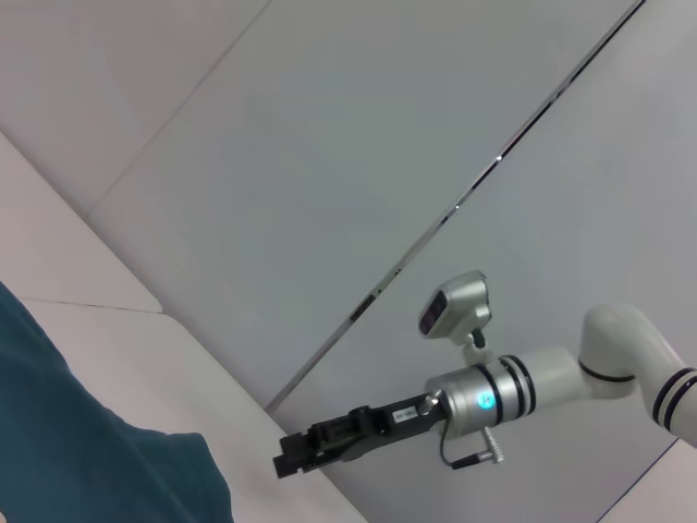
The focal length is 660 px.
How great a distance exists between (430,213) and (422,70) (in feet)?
0.61

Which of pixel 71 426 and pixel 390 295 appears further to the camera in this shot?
pixel 390 295

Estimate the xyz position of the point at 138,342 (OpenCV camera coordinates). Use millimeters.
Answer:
(-223, 85, 737)

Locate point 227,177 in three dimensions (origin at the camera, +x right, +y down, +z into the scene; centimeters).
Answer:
(-15.7, -12.3, 91.5)

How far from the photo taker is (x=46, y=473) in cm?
43.9

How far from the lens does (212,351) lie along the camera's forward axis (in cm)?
89.7

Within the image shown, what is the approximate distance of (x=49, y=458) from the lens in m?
0.45

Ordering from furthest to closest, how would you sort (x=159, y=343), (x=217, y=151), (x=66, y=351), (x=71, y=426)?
(x=217, y=151) > (x=159, y=343) > (x=66, y=351) > (x=71, y=426)

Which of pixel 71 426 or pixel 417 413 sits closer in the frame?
pixel 71 426

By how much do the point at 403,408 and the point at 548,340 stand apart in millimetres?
280

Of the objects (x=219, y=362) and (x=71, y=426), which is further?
(x=219, y=362)

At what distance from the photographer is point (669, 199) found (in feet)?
2.62

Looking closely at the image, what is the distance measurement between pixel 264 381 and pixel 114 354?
25.6 centimetres

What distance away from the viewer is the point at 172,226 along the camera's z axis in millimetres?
927

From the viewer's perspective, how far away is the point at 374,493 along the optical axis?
841mm

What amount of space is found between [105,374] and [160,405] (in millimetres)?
64

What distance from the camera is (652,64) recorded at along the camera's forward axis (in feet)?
2.65

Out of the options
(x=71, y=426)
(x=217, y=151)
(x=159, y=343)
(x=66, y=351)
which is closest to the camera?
(x=71, y=426)

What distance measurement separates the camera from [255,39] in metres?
0.92

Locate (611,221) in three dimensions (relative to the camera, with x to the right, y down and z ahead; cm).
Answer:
(32.7, -5.4, 80.9)

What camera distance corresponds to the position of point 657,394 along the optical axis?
565 millimetres

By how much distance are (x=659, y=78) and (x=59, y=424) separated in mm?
750

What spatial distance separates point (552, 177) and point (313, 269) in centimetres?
32.5
